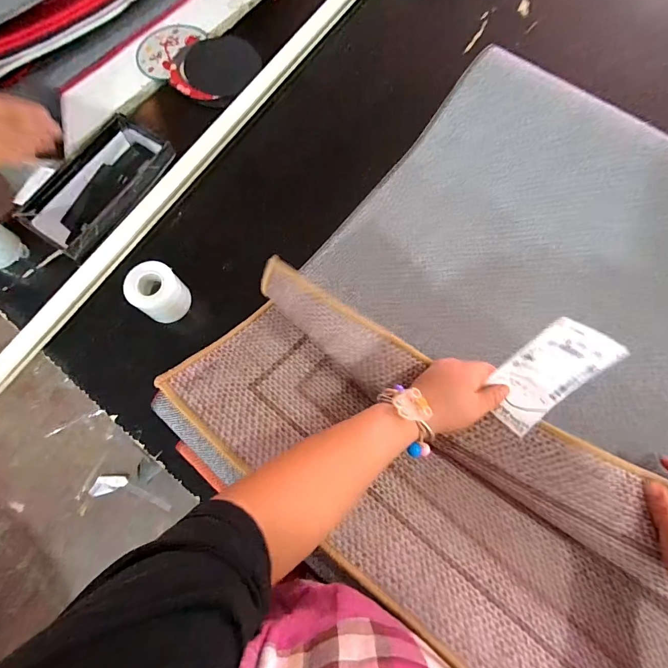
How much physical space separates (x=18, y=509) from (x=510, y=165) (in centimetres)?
155.5

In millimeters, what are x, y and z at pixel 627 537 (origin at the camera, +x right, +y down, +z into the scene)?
(288, 199, 381)

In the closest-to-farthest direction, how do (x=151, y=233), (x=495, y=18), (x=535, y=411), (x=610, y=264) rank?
(x=535, y=411) → (x=610, y=264) → (x=151, y=233) → (x=495, y=18)

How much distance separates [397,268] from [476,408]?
0.223m

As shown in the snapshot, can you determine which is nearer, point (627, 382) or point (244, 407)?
point (244, 407)

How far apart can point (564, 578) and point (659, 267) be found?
0.376m

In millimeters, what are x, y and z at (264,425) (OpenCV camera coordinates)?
(-75, 98, 404)

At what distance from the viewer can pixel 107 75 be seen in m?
0.637

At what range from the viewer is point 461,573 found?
37.2 cm

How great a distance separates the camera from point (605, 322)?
0.484 m

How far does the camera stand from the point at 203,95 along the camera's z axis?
2.082 ft

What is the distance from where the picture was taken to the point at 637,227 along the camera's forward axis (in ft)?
1.563

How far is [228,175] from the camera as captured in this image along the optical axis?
1.949ft

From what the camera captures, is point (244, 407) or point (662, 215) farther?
point (662, 215)

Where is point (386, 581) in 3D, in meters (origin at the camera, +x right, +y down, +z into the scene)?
(0.047, 0.224, 0.347)

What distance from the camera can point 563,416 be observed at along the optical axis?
1.506ft

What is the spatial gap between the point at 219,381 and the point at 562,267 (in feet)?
1.498

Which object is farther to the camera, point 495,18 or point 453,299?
point 495,18

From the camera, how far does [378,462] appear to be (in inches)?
13.35

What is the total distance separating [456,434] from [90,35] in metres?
0.903

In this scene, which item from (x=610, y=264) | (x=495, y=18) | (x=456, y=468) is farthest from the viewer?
(x=495, y=18)

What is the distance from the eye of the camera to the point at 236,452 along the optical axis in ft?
1.240

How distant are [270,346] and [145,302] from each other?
169 millimetres
